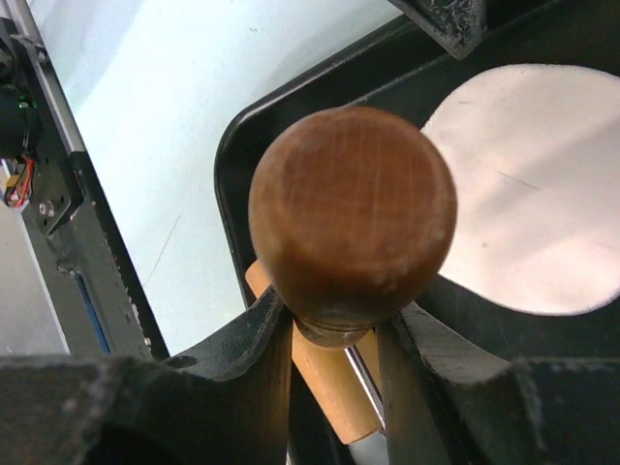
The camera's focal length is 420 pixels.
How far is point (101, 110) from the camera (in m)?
0.333
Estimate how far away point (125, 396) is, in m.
0.033
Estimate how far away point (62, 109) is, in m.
0.365
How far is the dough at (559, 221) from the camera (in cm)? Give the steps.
True size ≈ 10.0 cm
Edge pixels: (539, 65), (571, 314)
Size in pixels = √((571 - 539)² + (314 - 65)²) = 251 px
Distance = focal length · true size / size in pixels = 420 · 10.0 / 251 = 16.7 cm
